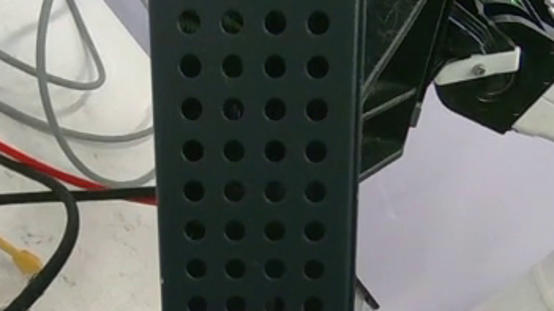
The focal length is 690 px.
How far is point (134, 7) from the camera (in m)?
0.798
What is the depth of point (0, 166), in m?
0.517
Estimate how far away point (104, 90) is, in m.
0.684
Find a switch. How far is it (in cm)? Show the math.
Location: (259, 232)
Edges: (163, 301), (352, 301)
Apparent size = 352 − 163 = 189 px
Real size ≈ 2.5 cm
Depth = focal length × real size ÷ apparent size = 690 × 2.5 ÷ 189 = 9.1 cm
